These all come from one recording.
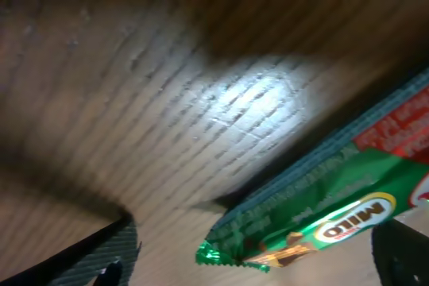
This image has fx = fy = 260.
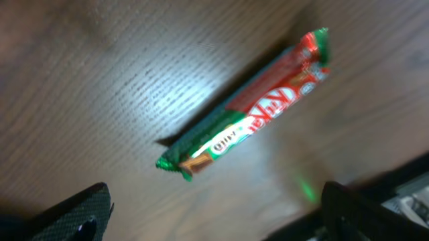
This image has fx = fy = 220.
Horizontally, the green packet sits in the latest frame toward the right.
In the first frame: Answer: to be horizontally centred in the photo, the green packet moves left.
